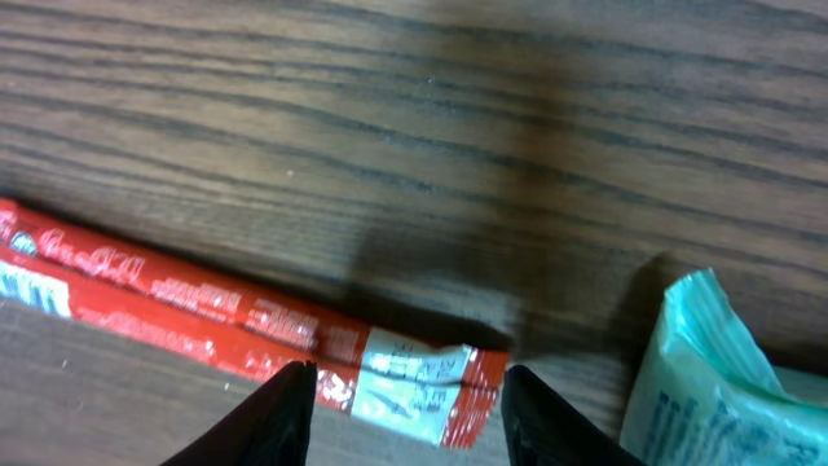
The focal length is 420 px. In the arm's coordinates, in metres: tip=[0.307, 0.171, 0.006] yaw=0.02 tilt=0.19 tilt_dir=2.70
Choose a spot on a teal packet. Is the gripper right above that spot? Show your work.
Teal packet: at (722, 409)
Spot straight below the gripper: (414, 366)
Offset right in the image ≈ 0.055 m
Offset up in the image ≈ 0.013 m, ignoring height (the point only appears below the landing spot because of the viewpoint)
Image right, in the arm's axes = (cos(yaw), sin(yaw)) = (cos(0.02), sin(0.02)) = (1.000, 0.020)
Image up, in the arm's axes = (-sin(yaw), cos(yaw)) = (-0.020, 1.000)
Move = offset right × image right + offset up × image up = 0.055 × (1.000, 0.020) + 0.013 × (-0.020, 1.000) = (0.055, 0.014) m
Goal = tip + move = (0.307, 0.171) + (0.055, 0.014) = (0.362, 0.185) m
Distance to move = √(0.055² + 0.014²) = 0.057 m
Lined up (within 0.02 m)? 0.057 ≥ 0.02, so no
